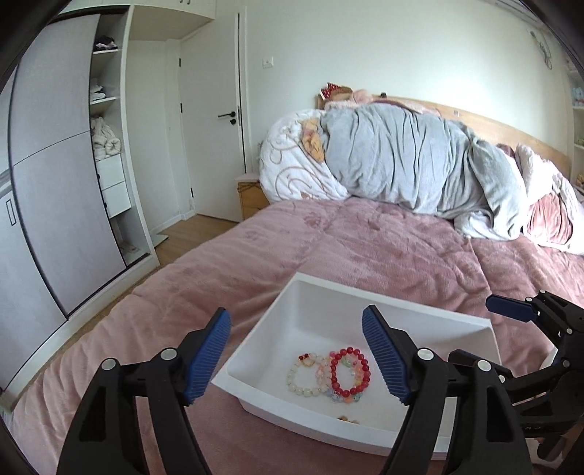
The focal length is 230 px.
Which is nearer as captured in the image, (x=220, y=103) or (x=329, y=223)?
(x=329, y=223)

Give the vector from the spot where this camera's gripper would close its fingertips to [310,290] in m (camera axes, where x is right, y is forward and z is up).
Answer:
(0.020, 0.159, -0.015)

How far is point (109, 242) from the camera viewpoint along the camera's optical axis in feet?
3.57

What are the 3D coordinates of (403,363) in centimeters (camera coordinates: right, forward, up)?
(4.2, 7.2, -4.3)

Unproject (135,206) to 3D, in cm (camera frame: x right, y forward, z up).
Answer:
(-108.6, 122.7, 30.9)

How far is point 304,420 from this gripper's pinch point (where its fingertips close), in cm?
9.2

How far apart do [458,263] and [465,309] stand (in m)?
0.19

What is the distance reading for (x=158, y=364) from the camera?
66 mm

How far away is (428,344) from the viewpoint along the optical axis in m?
0.25

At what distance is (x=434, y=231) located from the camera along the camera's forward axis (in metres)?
0.64

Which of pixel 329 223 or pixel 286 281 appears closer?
pixel 286 281

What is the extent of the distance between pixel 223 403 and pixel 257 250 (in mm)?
328

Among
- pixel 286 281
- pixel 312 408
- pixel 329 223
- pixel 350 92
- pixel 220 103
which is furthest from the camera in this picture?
pixel 220 103

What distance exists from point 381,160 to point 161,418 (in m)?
0.83

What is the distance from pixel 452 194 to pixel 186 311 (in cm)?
87.3

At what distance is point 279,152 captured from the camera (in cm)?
78.0

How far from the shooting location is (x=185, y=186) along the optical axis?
214.6cm

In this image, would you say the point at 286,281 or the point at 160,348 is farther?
the point at 286,281

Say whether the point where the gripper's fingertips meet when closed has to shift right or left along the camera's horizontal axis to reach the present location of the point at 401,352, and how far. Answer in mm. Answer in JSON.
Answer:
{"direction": "right", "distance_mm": 44}

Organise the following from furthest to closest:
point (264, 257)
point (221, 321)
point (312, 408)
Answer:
1. point (264, 257)
2. point (312, 408)
3. point (221, 321)

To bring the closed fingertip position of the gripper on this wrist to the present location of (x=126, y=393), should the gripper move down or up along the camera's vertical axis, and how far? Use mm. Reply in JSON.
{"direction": "down", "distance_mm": 22}

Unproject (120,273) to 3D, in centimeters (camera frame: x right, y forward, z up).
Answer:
(-119.2, 119.9, -14.5)

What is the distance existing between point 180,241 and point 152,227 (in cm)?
46.4

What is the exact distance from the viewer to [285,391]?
0.802 feet

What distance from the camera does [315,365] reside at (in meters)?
0.28

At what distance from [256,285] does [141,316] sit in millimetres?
216

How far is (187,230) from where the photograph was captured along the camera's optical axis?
6.503 ft
